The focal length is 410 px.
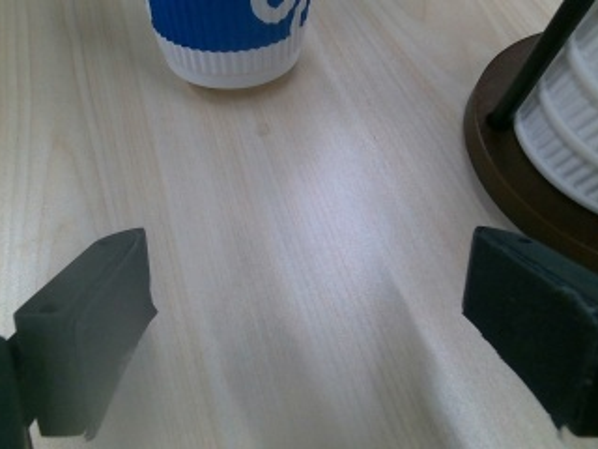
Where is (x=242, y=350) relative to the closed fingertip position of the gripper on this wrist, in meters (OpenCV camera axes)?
(-0.018, 0.032, 0.009)

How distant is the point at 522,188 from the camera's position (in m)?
0.137

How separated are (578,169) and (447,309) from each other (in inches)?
2.24

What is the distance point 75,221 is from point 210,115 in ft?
0.213

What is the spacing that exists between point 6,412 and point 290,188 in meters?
0.111

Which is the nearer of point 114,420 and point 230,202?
point 114,420

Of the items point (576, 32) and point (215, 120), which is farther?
point (215, 120)

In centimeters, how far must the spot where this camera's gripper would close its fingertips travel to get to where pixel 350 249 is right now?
3.0

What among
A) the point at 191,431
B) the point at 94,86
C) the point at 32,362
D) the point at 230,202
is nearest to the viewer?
the point at 32,362

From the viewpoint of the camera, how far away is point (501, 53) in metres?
0.164

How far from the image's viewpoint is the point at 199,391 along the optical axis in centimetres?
11.6

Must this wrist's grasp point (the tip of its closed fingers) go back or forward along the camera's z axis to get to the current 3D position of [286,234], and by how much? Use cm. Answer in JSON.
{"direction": "forward", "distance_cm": 2.6}

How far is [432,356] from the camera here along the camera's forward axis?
0.406 ft

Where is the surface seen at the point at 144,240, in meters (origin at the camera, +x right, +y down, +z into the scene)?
(-0.035, 0.004, 0.090)

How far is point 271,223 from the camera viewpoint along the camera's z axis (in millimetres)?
141

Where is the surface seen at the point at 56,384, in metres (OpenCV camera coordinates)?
(-0.039, 0.026, 0.062)

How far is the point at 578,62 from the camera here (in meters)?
0.115

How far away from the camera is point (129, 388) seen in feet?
0.380

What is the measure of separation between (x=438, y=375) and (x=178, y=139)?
0.121 metres

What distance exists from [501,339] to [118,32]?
0.193m

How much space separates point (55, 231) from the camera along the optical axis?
0.136 metres

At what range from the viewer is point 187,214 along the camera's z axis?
14.1 centimetres

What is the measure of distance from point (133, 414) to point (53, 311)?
6.7 cm

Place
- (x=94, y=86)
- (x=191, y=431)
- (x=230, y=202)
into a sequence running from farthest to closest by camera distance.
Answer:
1. (x=94, y=86)
2. (x=230, y=202)
3. (x=191, y=431)

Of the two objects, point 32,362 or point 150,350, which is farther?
point 150,350

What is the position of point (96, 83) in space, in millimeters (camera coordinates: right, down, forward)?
(-87, -60, 167)

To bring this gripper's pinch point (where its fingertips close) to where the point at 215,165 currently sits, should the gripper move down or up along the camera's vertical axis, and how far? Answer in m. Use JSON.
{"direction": "up", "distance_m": 0.028}
